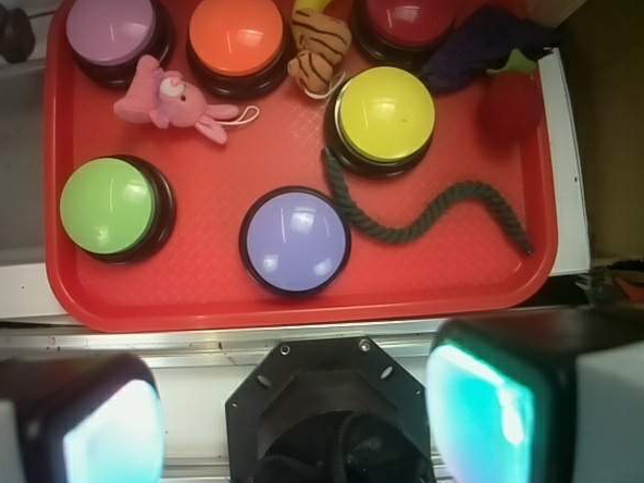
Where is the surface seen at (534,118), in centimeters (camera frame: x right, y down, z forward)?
(17.1, -9.9, 28.9)

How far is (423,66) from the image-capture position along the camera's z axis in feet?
0.96

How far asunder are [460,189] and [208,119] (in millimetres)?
210

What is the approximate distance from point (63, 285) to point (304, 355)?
0.20 metres

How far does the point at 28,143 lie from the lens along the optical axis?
27.7cm

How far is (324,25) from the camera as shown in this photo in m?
0.27

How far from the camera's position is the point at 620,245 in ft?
0.99

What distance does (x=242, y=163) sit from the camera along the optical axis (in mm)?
290

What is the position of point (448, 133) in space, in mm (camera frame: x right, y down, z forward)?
(107, -91, 306)

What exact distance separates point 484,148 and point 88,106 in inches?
13.24

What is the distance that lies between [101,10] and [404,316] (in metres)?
0.34

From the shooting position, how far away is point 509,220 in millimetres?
299

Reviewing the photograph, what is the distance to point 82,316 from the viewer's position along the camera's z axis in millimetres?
262

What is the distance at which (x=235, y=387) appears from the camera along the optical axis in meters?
0.28

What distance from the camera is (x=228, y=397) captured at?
0.25 metres

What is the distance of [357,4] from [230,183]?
177 millimetres

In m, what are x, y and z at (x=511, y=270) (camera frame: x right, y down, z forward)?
(0.160, 0.024, 0.305)

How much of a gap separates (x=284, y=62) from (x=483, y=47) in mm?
162
